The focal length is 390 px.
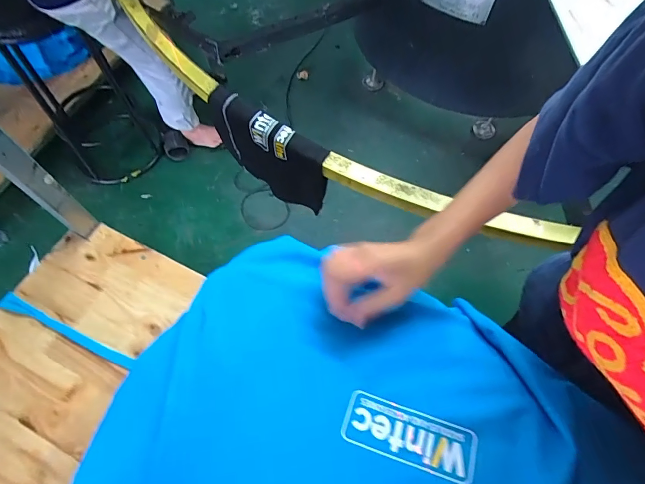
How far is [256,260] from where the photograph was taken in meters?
0.494

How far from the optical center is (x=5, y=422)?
481 millimetres

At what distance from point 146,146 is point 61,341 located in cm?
121.0

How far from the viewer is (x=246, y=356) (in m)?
0.423

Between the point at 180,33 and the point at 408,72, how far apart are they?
0.819 m

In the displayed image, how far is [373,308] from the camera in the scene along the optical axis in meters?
0.413

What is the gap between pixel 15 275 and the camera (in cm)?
144.5

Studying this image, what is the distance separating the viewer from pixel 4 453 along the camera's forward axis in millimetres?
467

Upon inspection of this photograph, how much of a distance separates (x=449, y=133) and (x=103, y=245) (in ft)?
5.093

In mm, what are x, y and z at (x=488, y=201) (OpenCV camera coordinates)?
(191, -46, 452)

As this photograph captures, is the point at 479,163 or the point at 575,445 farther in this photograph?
the point at 479,163

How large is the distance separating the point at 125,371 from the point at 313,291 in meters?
0.275

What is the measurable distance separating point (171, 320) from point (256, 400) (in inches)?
7.74

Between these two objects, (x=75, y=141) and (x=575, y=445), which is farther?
(x=75, y=141)

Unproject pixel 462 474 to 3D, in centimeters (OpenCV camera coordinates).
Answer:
(13.3, 22.1, 37.4)

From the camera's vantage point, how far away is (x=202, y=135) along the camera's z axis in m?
1.589

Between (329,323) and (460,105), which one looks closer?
(329,323)

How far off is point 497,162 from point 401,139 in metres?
1.272

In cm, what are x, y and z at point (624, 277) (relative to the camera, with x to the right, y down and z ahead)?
(19.8, 2.3, 25.8)

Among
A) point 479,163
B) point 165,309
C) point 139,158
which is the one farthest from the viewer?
point 479,163

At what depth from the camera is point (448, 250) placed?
43.5 cm

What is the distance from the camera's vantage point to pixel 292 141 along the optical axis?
0.819 m

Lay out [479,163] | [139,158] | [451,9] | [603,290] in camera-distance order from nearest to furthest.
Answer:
1. [603,290]
2. [451,9]
3. [139,158]
4. [479,163]
